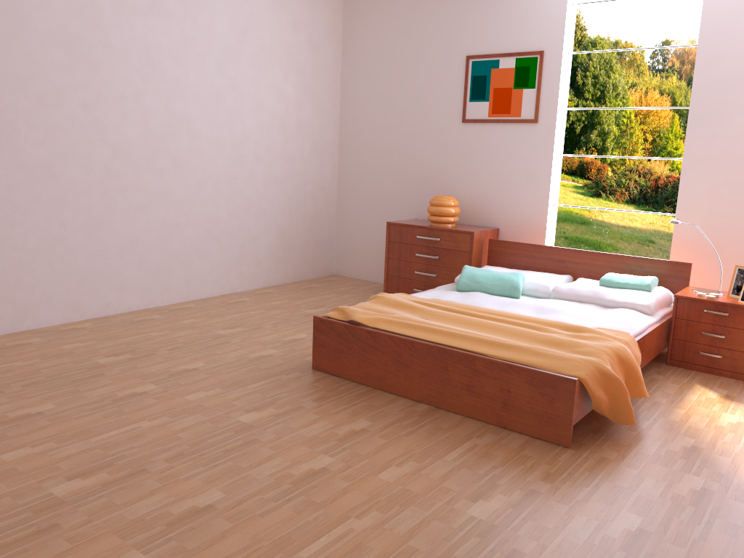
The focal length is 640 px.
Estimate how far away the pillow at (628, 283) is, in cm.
410.4
